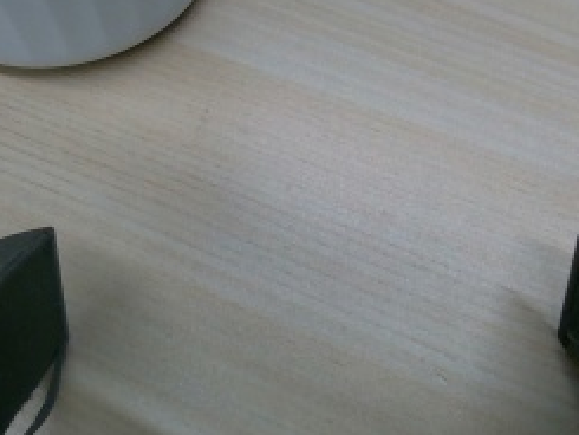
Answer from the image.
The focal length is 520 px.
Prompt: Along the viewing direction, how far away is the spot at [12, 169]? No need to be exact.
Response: 113 mm

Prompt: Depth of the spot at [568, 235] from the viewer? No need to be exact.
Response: 112 mm

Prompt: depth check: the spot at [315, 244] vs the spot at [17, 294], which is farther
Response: The spot at [315, 244]

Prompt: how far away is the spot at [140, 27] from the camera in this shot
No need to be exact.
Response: 119 mm

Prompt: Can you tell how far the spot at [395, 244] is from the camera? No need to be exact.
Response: 109 mm

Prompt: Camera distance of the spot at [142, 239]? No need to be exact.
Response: 107 mm

